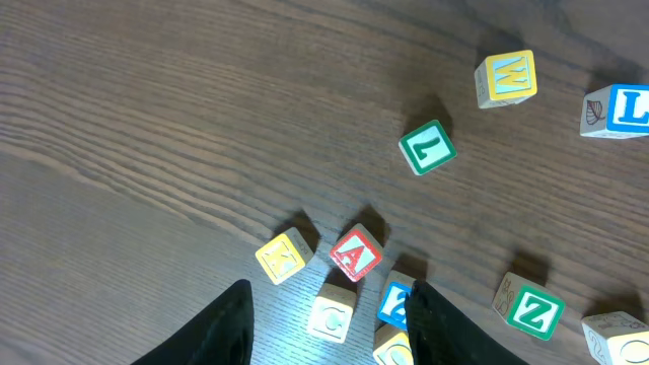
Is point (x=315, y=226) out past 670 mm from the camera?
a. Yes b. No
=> b.
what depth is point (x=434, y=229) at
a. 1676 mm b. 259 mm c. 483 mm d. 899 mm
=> b.
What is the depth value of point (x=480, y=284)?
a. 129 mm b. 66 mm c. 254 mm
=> c.
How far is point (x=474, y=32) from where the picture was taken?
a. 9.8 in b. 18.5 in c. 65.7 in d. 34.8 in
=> a.
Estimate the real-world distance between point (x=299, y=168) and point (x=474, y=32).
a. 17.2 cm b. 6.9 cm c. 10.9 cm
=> a.
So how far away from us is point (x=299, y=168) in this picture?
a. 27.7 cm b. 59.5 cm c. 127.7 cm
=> a.
